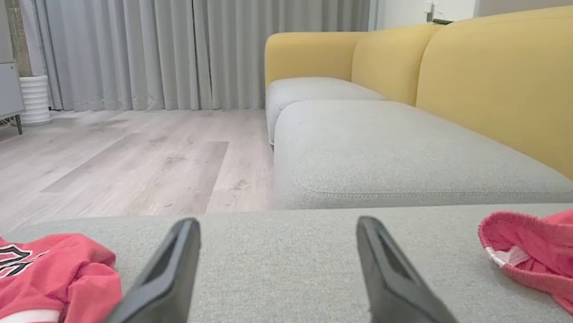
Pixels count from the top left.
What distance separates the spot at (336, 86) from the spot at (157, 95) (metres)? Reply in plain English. Straight-line distance, the spot at (336, 86) to the spot at (157, 95): 2.093 metres.
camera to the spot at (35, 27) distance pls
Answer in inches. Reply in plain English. From where the picture was taken, the spot at (35, 27) is about 137.6 inches away.
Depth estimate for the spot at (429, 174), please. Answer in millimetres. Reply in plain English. The range from the camera to the spot at (429, 174) is 731 millimetres.
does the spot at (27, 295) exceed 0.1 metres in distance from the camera Yes.
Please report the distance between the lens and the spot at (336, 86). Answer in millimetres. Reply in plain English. From the lens, the spot at (336, 86) is about 2257 millimetres away.
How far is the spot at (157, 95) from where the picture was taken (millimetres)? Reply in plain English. Looking through the camera, the spot at (157, 95) is about 3726 millimetres away.
